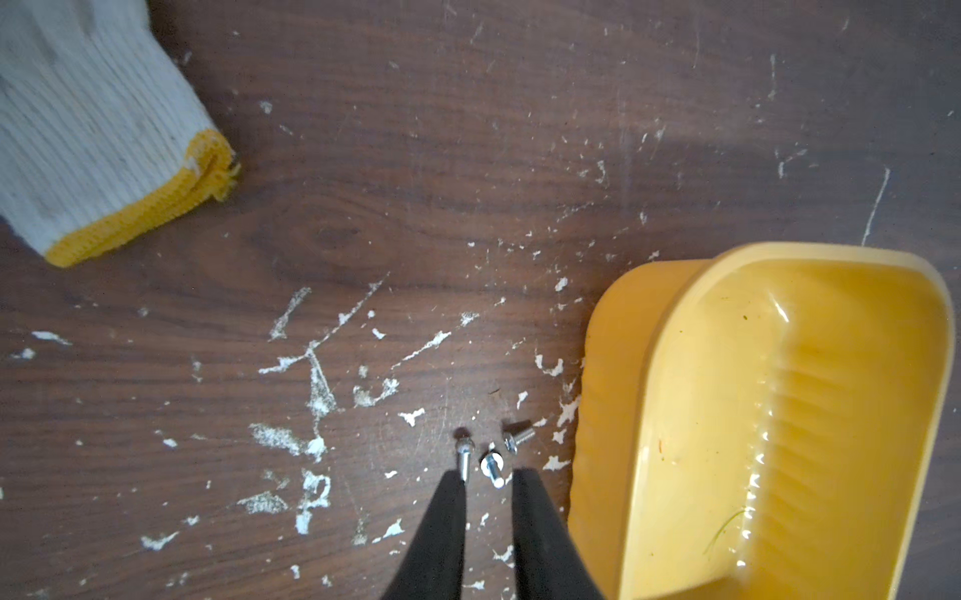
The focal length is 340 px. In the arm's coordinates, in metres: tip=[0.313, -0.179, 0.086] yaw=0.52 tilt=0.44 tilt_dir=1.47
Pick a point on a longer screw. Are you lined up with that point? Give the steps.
Longer screw: at (465, 444)
Where the gripper would land: (444, 387)
Offset right in the image ≈ 0.010 m
Offset up in the image ≈ -0.027 m
Image right, in the arm's axes = (cos(yaw), sin(yaw)) = (cos(0.52), sin(0.52)) = (0.868, 0.497)
Image up, in the arm's axes = (-sin(yaw), cos(yaw)) = (-0.497, 0.868)
Move = offset right * image right + offset up * image up = 0.010 * (0.868, 0.497) + (-0.027) * (-0.497, 0.868) = (0.022, -0.018) m
Goal = tip + move = (0.313, -0.179) + (0.022, -0.018) = (0.335, -0.197) m
Distance to move = sqrt(0.022^2 + (-0.018)^2) = 0.028 m
Lined up (within 0.02 m)? 0.028 >= 0.02, so no
